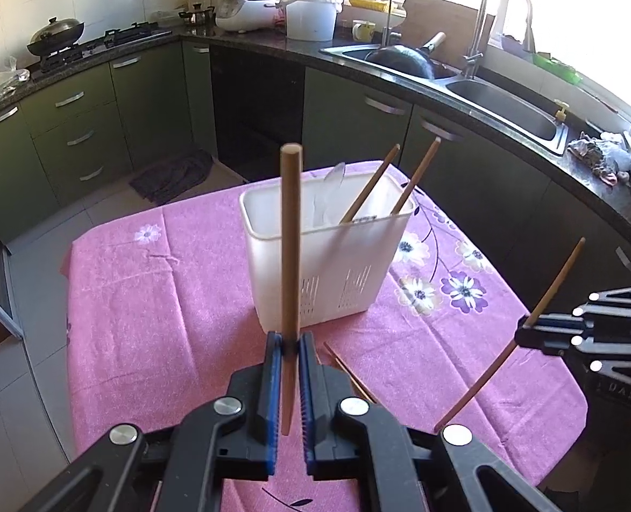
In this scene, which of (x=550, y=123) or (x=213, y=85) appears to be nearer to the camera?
(x=550, y=123)

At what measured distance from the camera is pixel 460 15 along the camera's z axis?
37.12 inches

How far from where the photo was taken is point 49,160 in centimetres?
117.1

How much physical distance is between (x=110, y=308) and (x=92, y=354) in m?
0.07

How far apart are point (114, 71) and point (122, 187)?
697 mm

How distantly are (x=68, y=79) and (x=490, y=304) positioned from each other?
5.619ft

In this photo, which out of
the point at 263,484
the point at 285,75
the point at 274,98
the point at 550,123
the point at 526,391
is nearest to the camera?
the point at 263,484

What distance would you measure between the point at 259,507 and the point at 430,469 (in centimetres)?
25.5

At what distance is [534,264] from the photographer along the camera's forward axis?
743mm

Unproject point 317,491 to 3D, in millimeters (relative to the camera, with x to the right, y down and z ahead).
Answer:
(6, 217, 249)

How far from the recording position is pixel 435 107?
739mm

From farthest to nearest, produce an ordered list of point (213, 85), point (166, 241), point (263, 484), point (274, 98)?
point (213, 85)
point (274, 98)
point (166, 241)
point (263, 484)

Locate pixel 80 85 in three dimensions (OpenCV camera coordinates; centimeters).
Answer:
(-105.9, -80.4, 108.5)

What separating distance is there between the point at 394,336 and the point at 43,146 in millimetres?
1669

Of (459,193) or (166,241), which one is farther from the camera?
(459,193)

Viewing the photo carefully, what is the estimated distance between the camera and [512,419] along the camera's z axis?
11.90 inches

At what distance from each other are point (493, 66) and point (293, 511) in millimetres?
1412

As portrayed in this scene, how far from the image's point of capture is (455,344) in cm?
36.9

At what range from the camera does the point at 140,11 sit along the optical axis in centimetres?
141.8

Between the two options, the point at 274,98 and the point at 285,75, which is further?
the point at 274,98

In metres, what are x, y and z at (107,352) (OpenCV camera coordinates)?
(-0.237, 0.111, 0.315)

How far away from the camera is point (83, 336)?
1.052 ft

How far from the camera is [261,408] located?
0.259 ft
